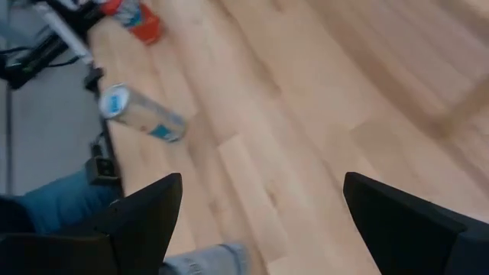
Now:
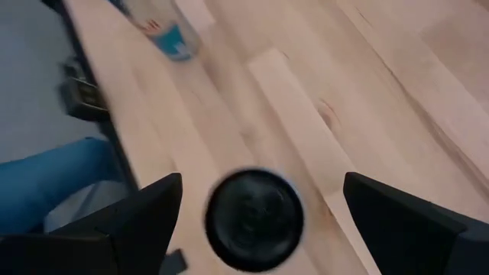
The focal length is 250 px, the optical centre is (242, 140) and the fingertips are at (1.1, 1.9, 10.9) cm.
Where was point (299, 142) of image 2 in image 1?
[250, 215]
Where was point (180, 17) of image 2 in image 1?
[167, 116]
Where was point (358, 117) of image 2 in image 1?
[296, 198]
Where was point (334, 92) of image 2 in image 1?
[280, 176]
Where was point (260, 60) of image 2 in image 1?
[227, 145]
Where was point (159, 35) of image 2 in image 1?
[152, 131]
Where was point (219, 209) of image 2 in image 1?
out of view
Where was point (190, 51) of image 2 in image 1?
[178, 135]
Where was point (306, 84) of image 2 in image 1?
[260, 167]
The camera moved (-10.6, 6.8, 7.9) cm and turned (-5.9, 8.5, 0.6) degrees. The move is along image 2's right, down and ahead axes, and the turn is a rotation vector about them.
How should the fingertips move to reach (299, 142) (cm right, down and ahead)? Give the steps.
Same point in image 1: (250, 215)
Lens distortion: small
Without the rotation = (250, 215) rotated by (5.9, -8.5, -0.6) degrees = (214, 188)
Parallax in x = 214 − 299 = -85 px
Pixels from centre = 214 − 242 = -28 px
Depth = (focal length × move right − pixels from centre × move ahead) ÷ parallax = (250 × (-10.6) − (-28) × 7.9) ÷ (-85) = (-2650 − (-221.2)) ÷ (-85) = -2428.8 ÷ (-85) = 28.6 cm
Right of the camera = (x − centre x) × depth ÷ focal length = (299 − 242) × 28.6 ÷ 250 = 6.5 cm
Down from the camera = (y − centre y) × depth ÷ focal length = (142 − 140) × 28.6 ÷ 250 = 0.2 cm
Offset = (right, down, depth) − fingertips = (6.5, 0.2, 28.6) − (1.1, 1.9, 10.9) = (5.4, -1.7, 17.7) cm
Would closing now pinch that exact spot? no
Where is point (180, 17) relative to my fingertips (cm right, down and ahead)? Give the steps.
Same point in image 1: (167, 116)
Lens distortion: small
Without the rotation = (167, 116) rotated by (5.9, -8.5, -0.6) degrees = (122, 88)
Parallax in y = 88 − 17 = 71 px
Pixels from centre = 88 − 140 = -52 px
Depth = (focal length × move down − pixels from centre × move ahead) ÷ parallax = (250 × 6.8 − (-52) × 7.9) ÷ 71 = (1700 − (-410.8)) ÷ 71 = 2110.8 ÷ 71 = 29.7 cm
Right of the camera ≈ -7.5 cm
Down from the camera ≈ -14.8 cm
Offset = (right, down, depth) − fingertips = (-7.5, -14.8, 29.7) − (1.1, 1.9, 10.9) = (-8.6, -16.7, 18.8) cm
Would closing now pinch that exact spot? no
